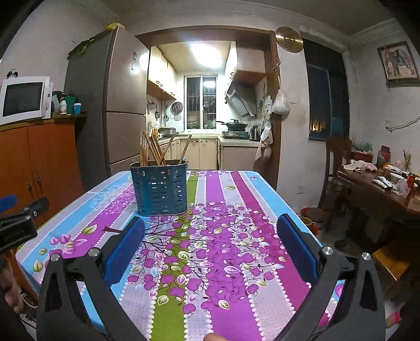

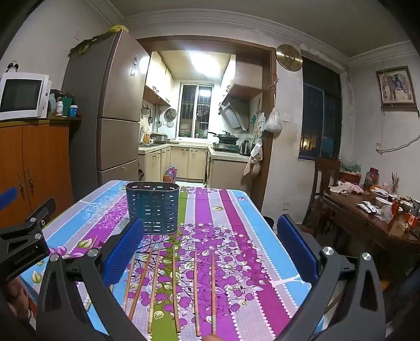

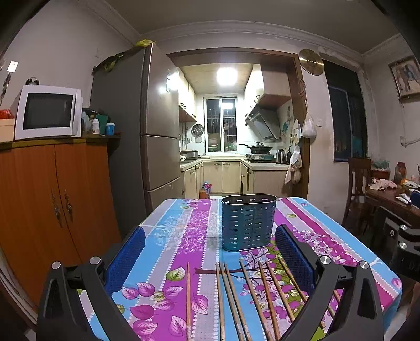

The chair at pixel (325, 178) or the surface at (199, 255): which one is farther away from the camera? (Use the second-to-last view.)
The chair at pixel (325, 178) lies farther out.
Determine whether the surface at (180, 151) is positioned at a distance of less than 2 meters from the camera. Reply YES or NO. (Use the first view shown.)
NO
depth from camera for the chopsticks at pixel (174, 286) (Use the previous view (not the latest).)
It's 0.26 meters away.
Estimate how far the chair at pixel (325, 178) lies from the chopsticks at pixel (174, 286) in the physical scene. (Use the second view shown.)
approx 2.05 meters
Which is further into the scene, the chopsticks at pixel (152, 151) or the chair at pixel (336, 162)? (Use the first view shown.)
The chair is more distant.
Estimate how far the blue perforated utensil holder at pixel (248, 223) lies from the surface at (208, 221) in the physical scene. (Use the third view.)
About 0.24 meters.
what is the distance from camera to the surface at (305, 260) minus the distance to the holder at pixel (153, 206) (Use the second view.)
Just about -0.34 meters.
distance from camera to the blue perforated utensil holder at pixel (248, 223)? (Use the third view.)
It's about 0.40 meters away.
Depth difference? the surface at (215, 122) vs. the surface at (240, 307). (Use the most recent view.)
Just about 3.55 meters.
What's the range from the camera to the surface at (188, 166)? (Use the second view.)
It's about 3.39 meters away.
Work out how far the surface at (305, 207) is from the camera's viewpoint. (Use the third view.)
Estimated at 0.68 meters.
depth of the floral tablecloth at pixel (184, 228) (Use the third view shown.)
It's 0.56 meters away.
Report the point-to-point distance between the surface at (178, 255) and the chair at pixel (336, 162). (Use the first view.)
Straight line: 2.03 meters.
